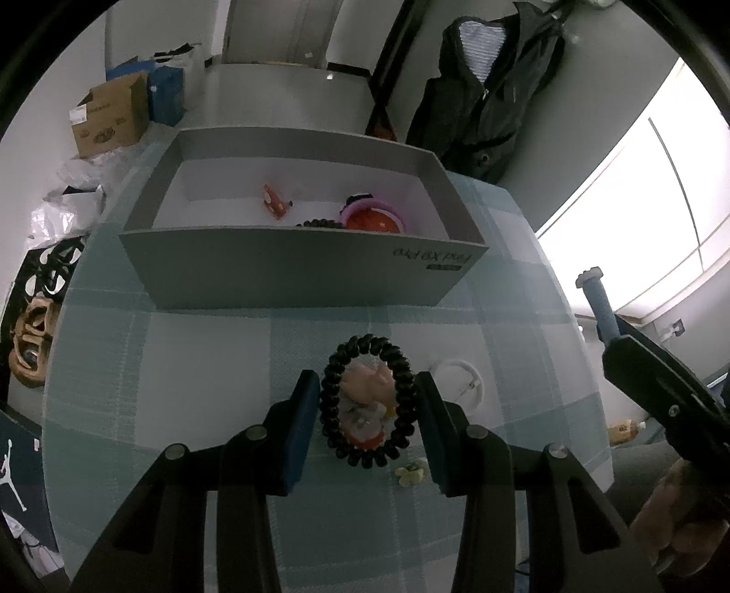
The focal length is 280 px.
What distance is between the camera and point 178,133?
0.119 m

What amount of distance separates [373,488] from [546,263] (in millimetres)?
283

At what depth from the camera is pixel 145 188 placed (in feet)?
0.312

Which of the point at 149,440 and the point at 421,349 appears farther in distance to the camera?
the point at 421,349

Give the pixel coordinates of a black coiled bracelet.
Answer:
(365, 343)

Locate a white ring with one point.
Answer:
(456,379)

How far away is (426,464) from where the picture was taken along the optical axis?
127mm

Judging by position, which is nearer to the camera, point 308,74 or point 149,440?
point 149,440

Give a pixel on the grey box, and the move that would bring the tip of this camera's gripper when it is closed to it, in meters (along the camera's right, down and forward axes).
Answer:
(296,268), offset (-0.031, -0.054, -0.005)

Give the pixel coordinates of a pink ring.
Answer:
(374, 211)

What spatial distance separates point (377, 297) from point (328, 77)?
7.234ft

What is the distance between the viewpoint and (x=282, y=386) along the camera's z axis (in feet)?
0.440

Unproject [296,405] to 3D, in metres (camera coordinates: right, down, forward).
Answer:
(-0.023, 0.032, 0.091)

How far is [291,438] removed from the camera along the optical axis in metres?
0.076

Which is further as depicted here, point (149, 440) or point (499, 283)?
point (499, 283)

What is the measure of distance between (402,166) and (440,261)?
0.306 feet

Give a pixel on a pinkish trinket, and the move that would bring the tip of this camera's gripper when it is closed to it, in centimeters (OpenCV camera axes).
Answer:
(371, 381), offset (0.3, -0.3, -0.3)

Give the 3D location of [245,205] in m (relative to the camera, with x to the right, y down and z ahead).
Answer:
(-0.086, -0.076, 0.179)

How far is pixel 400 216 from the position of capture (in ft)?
0.669

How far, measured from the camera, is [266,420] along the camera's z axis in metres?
0.084

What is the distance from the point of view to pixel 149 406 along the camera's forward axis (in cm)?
10.5

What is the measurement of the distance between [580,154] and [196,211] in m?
0.497
